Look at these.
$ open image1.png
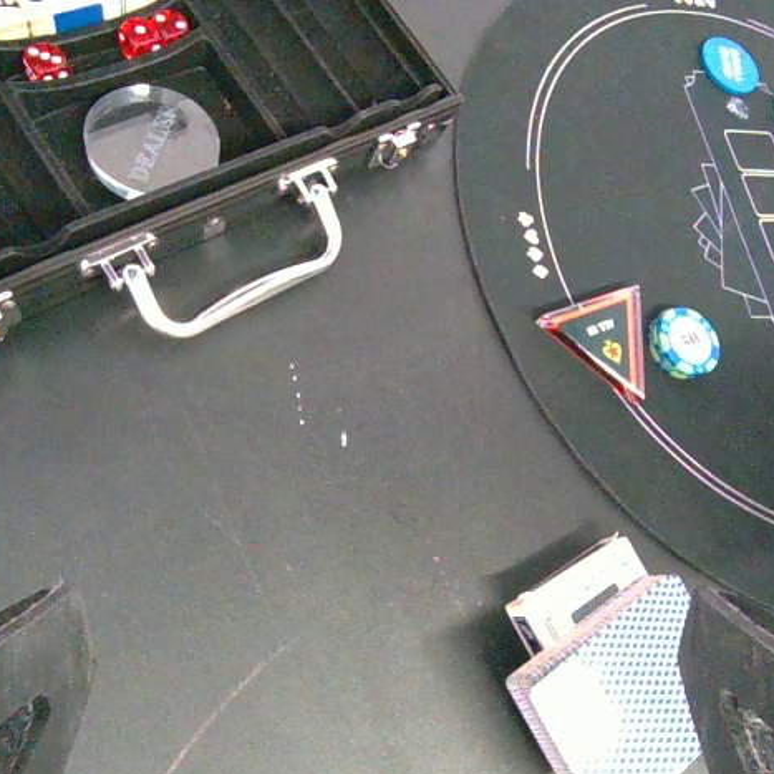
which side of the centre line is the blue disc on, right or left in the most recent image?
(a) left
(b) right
(b)
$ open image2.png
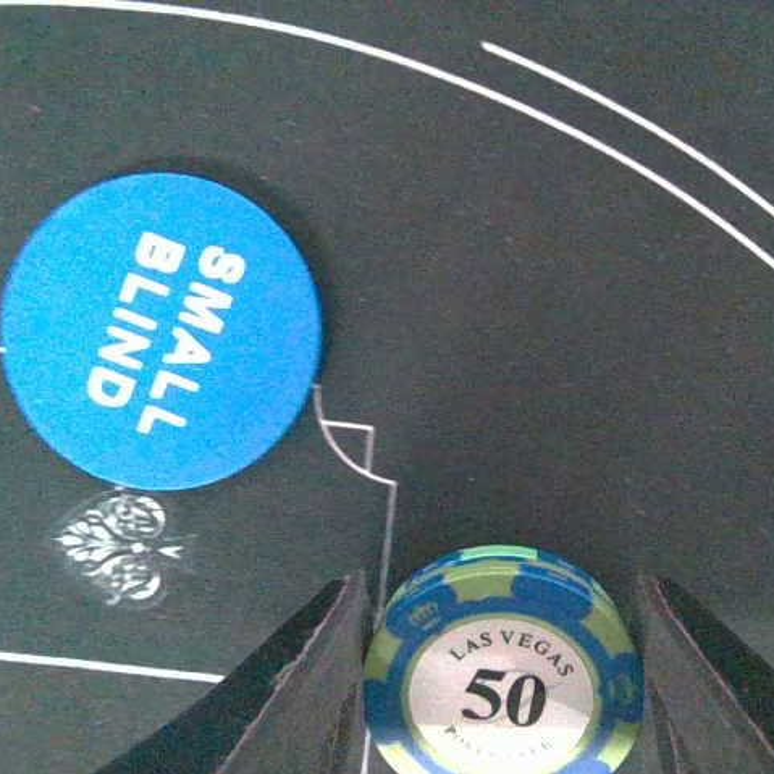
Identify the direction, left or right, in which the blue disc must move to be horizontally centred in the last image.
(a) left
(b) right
(b)
